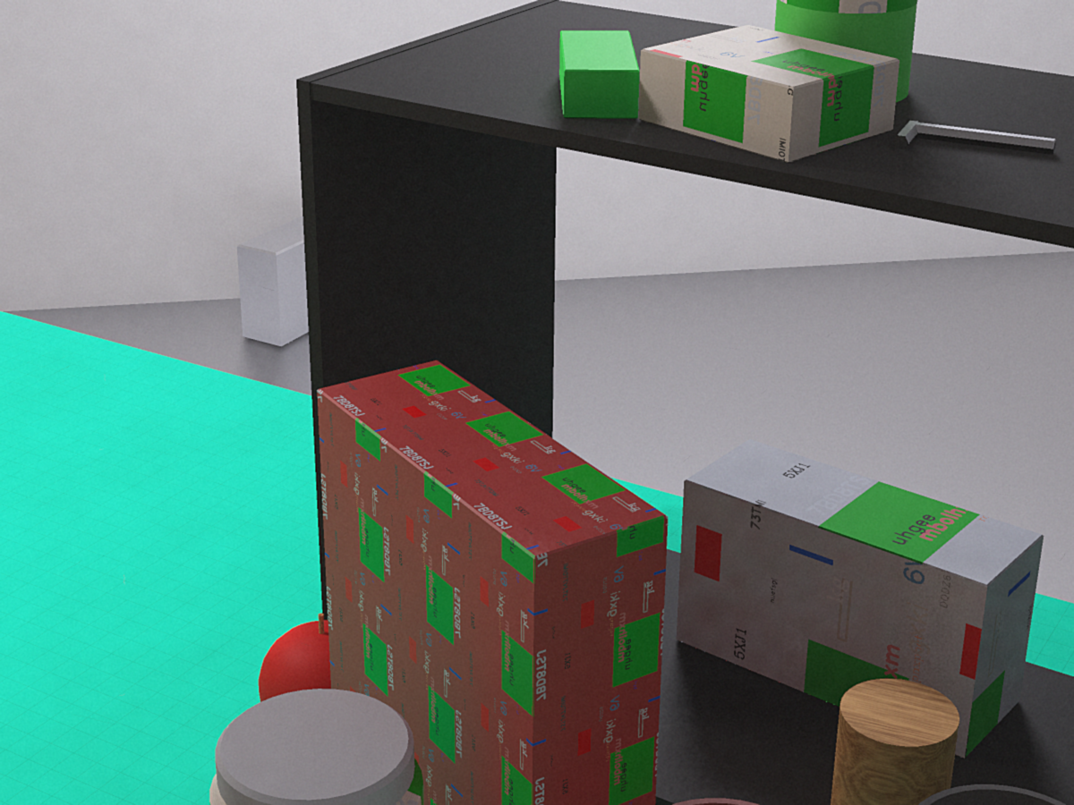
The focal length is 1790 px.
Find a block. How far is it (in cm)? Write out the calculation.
Location: (599, 75)
Edges: (559, 74), (639, 74)
Apparent size = 639 - 559 = 80 px
True size: about 3.3 cm
Depth = focal length * true size / apparent size = 1790 * 3.3 / 80 = 73.8 cm
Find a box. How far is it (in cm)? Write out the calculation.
Location: (768, 91)
Edges: (640, 64), (892, 122)
Apparent size = sqrt((892 - 640)^2 + (122 - 64)^2) = 259 px
True size: about 10.5 cm
Depth = focal length * true size / apparent size = 1790 * 10.5 / 259 = 72.6 cm
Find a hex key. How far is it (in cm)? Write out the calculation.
Location: (973, 138)
Edges: (898, 134), (1055, 140)
Apparent size = sqrt((1055 - 898)^2 + (140 - 134)^2) = 157 px
True size: about 6.1 cm
Depth = focal length * true size / apparent size = 1790 * 6.1 / 157 = 69.5 cm
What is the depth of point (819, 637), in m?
0.885
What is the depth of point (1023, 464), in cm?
313.5
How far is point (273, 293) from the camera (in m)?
3.533
